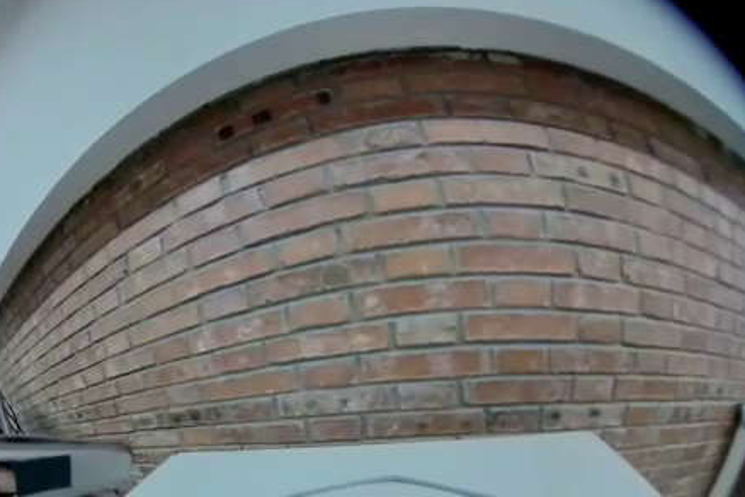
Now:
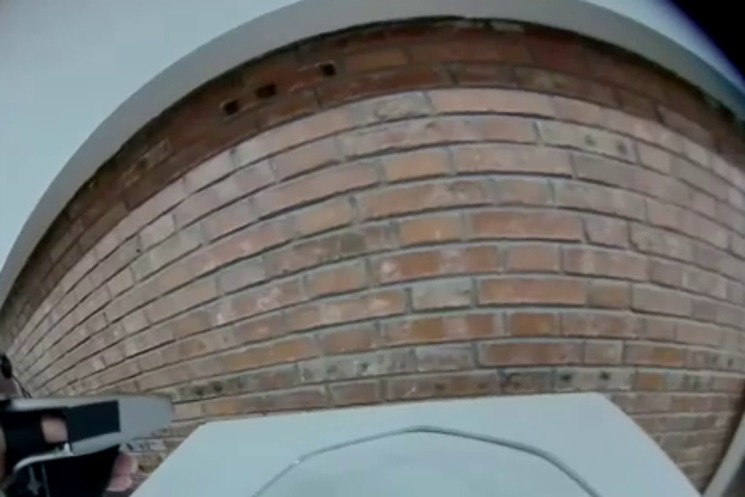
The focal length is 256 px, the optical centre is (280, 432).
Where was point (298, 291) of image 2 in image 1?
[279, 323]
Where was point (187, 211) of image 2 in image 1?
[175, 235]
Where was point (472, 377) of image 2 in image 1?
[456, 415]
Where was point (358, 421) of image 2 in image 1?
[333, 461]
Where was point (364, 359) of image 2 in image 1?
[345, 395]
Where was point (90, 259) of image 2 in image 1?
[80, 276]
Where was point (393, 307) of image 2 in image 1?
[376, 342]
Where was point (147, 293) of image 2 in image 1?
[131, 315]
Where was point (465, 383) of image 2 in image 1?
[449, 422]
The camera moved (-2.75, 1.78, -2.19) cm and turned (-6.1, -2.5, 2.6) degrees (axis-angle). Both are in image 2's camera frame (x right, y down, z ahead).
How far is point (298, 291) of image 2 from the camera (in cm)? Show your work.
Match in image 1: (279, 323)
Lens distortion: too large to triangulate
Estimated depth: about 46.4 cm
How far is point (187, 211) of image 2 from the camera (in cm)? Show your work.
Match in image 1: (175, 235)
Lens distortion: too large to triangulate
Estimated depth: about 42.8 cm
